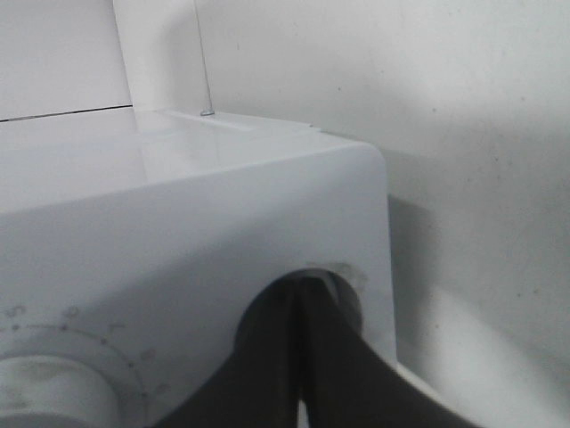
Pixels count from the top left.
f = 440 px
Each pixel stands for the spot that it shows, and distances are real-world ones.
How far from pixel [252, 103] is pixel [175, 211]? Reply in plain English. Just about 16.0 centimeters.
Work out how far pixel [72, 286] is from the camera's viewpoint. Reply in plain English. 8.8 centimeters from the camera.
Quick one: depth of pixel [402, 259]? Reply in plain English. Roughly 14.2 centimeters.
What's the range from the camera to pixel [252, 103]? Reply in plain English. About 24.5 centimeters.
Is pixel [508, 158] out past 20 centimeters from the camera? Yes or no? No.
